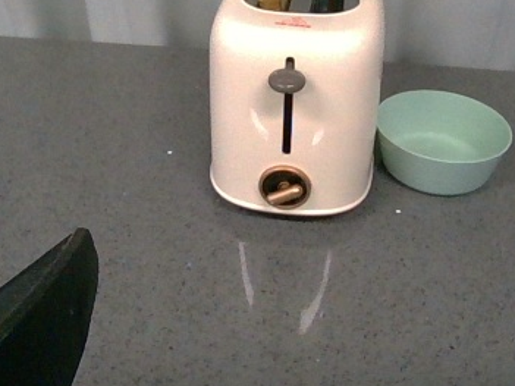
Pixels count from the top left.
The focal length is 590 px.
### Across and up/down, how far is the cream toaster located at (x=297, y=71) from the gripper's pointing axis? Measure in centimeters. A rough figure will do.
right: 1 cm; down: 9 cm

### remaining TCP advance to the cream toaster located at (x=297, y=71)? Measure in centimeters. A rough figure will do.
27 cm

